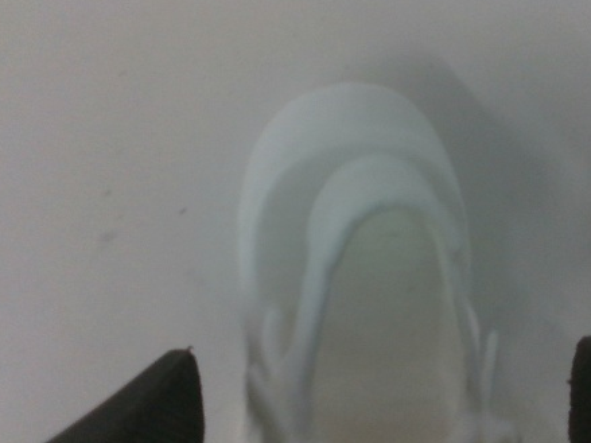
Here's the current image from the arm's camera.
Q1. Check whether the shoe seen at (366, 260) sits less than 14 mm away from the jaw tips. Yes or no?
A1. No.

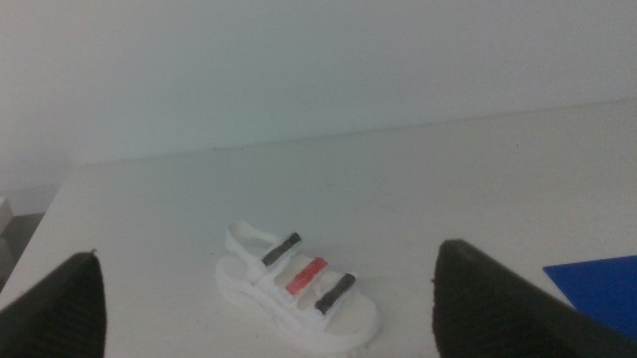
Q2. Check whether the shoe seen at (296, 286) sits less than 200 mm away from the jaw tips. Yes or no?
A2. No.

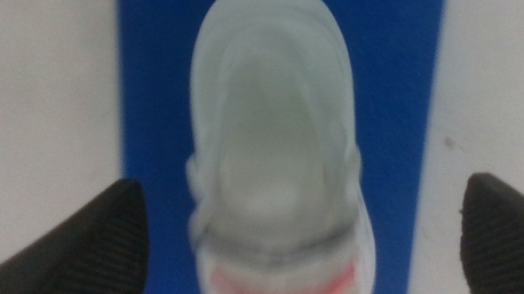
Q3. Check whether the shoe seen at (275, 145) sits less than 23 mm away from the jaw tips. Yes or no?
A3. No.

